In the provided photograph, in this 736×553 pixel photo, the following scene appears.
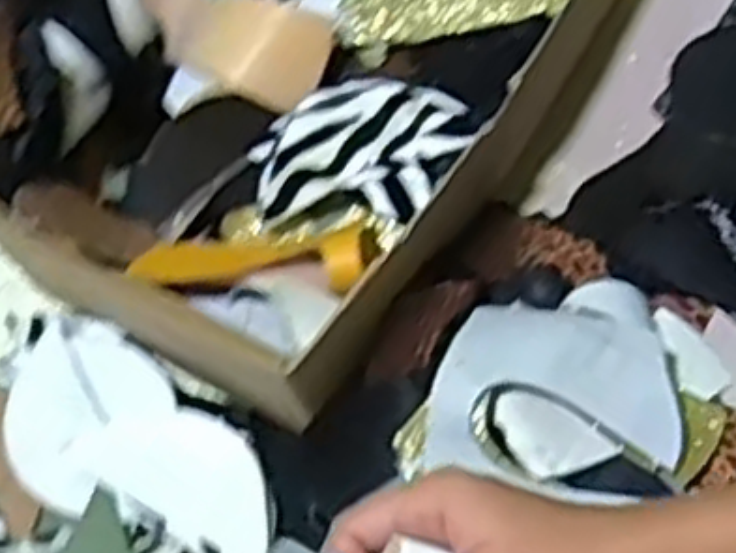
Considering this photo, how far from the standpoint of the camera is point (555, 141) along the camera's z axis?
66.0 cm

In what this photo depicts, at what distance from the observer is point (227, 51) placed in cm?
62.8

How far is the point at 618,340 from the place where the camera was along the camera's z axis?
566 mm

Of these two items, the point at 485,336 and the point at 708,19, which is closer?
the point at 485,336

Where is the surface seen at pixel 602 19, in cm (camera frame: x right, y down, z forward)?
(13.3, -14.6, 67.9)

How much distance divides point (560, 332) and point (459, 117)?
11.3 centimetres

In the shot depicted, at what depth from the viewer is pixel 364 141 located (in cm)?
59.2

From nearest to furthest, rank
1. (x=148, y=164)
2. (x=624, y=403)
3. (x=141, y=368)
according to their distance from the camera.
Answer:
(x=624, y=403) < (x=141, y=368) < (x=148, y=164)

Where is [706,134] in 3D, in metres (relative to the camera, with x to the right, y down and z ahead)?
(0.182, -0.077, 0.642)

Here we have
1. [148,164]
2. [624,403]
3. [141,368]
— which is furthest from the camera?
[148,164]

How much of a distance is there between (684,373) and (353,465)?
16.9cm

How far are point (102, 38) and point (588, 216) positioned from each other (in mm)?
260

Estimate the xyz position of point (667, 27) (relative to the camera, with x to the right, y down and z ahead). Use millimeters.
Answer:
(171, -142, 680)

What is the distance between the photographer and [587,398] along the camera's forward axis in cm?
55.6

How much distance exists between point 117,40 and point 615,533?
13.89 inches

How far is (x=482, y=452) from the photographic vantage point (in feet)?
1.818

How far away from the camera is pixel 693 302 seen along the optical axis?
2.009 feet

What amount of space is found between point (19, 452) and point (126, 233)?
0.116 metres

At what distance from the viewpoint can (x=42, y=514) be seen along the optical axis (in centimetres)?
60.6

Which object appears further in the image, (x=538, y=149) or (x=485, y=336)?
(x=538, y=149)

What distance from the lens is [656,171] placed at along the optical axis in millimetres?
646

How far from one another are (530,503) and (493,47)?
26.2 centimetres
